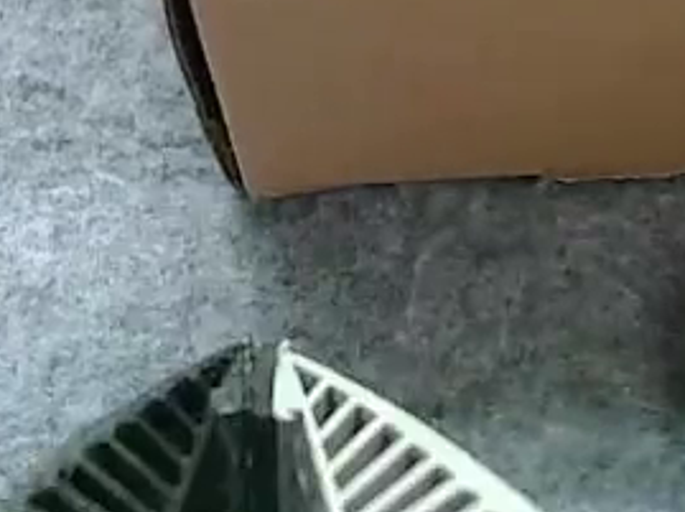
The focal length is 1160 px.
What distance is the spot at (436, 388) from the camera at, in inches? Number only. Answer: 6
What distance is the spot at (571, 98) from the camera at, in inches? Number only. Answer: 6
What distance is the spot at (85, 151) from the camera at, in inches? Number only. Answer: 7
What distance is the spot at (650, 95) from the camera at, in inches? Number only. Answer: 6
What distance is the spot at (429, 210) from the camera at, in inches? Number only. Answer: 7
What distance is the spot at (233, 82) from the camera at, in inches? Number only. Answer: 5
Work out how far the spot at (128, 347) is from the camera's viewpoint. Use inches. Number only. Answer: 6
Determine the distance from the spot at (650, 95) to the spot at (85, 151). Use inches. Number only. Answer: 3
